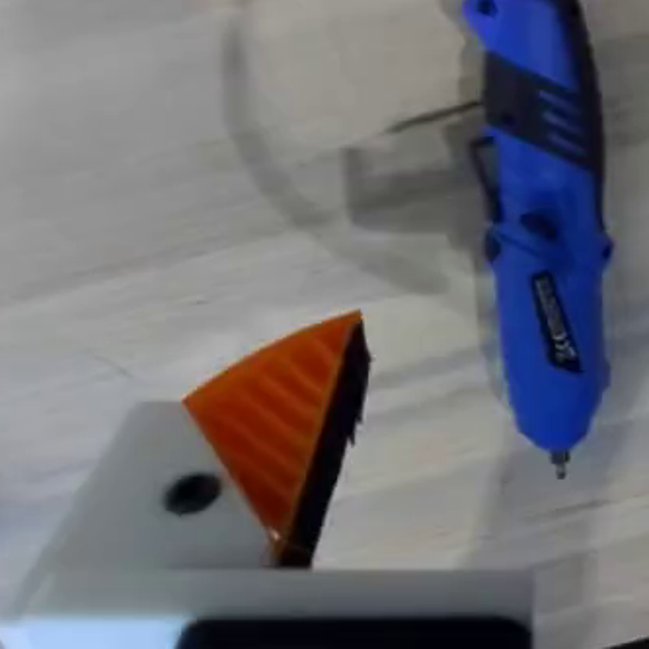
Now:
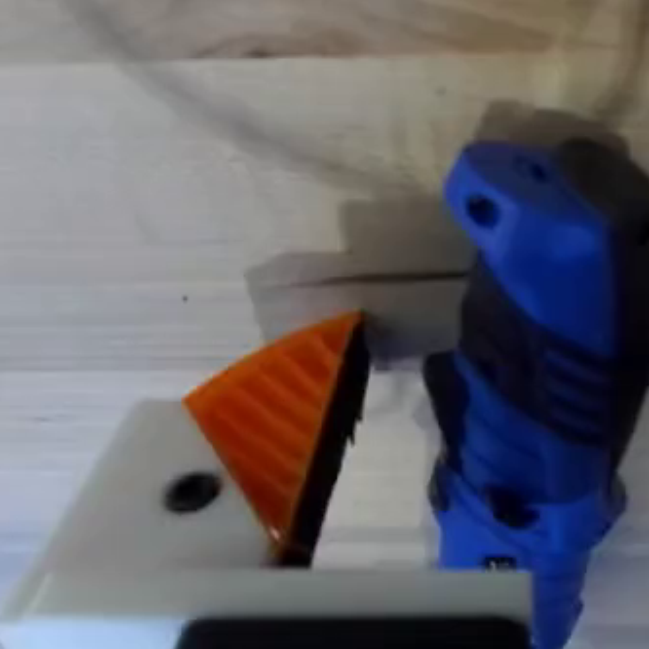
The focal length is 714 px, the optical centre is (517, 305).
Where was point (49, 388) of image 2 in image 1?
[211, 269]
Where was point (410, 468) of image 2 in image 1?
[467, 284]
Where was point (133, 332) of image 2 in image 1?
[270, 202]
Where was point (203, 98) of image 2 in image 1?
[311, 11]
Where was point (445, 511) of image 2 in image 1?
[500, 255]
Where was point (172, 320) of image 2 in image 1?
[295, 185]
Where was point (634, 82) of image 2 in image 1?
out of view
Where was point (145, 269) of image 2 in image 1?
[277, 147]
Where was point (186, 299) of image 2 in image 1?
[304, 165]
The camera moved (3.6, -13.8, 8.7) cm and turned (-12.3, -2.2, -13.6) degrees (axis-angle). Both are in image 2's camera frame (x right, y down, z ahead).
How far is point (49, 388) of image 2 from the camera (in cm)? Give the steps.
In image 1: (211, 269)
Lens distortion: small
With the camera's turn undone = (211, 269) rotated by (12.3, 2.2, 13.6) degrees = (266, 43)
Shift in y = 43 − 388 = -345 px
Pixels from centre = 43 − 305 = -262 px
Depth = (focal length × move down − pixels from centre × move ahead) ÷ shift = (714 × (-13.8) − (-262) × 8.7) ÷ (-345) = (-9853.2 − (-2279.4)) ÷ (-345) = -7573.8 ÷ (-345) = 22.0 cm
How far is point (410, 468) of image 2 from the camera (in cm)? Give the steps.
In image 1: (467, 284)
Lens distortion: small
With the camera's turn undone = (467, 284) rotated by (12.3, 2.2, 13.6) degrees = (518, 120)
Shift in y = 120 − 468 = -348 px
Pixels from centre = 120 − 305 = -185 px
Depth = (focal length × move down − pixels from centre × move ahead) ÷ shift = (714 × (-13.8) − (-185) × 8.7) ÷ (-348) = (-9853.2 − (-1609.5)) ÷ (-348) = -8243.7 ÷ (-348) = 23.7 cm
